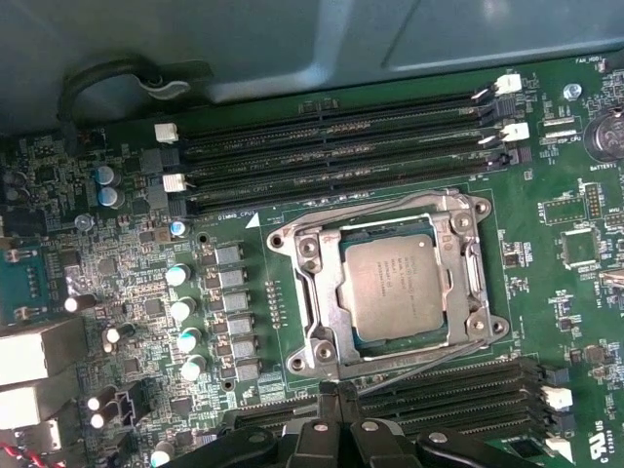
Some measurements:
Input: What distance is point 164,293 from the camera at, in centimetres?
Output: about 17.0 cm
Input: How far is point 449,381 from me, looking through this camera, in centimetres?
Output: about 17.3 cm
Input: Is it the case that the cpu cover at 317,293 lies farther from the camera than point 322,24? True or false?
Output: true
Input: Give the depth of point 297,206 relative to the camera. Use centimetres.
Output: about 17.2 cm
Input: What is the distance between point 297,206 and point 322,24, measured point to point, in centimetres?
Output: about 7.3 cm
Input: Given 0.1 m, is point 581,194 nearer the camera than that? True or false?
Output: false
